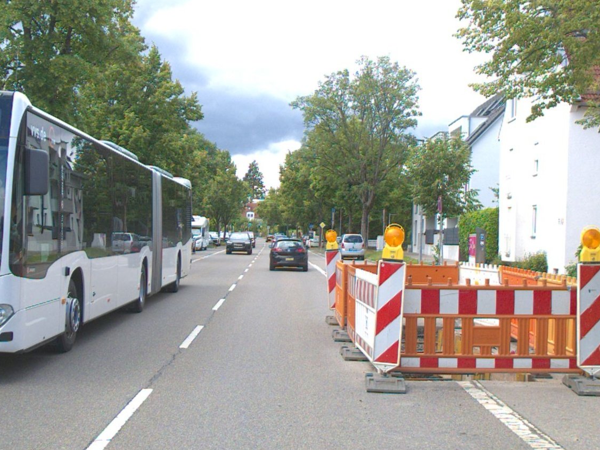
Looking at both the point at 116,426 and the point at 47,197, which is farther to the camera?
the point at 47,197

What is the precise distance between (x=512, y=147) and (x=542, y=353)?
32.1m

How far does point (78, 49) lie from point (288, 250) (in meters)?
12.1

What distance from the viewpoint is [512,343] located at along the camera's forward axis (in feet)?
42.8

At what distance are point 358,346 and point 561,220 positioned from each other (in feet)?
86.5

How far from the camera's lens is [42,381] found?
899cm

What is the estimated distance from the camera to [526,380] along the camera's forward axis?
9.78 meters

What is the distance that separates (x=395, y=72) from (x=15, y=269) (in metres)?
63.5

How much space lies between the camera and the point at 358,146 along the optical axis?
2783 inches

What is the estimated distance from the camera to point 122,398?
8.35 m

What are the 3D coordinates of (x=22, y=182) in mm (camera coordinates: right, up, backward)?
(-3064, 440, -9372)

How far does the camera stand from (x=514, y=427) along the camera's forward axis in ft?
23.7

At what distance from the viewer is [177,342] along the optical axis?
41.5 feet

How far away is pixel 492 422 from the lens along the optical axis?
7674 mm

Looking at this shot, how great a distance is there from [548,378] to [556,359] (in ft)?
1.24

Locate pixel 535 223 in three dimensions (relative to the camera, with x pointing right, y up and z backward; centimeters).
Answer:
(1076, 5, -3976)

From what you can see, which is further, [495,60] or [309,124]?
[309,124]

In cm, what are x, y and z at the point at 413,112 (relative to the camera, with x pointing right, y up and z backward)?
(906, 856, -6877)

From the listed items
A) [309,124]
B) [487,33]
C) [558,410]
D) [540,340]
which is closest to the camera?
[558,410]

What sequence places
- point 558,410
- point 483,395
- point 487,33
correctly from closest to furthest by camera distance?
1. point 558,410
2. point 483,395
3. point 487,33

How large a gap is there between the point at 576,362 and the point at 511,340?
410 cm

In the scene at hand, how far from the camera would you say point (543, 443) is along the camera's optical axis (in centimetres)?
667

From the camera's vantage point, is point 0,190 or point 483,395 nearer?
point 483,395
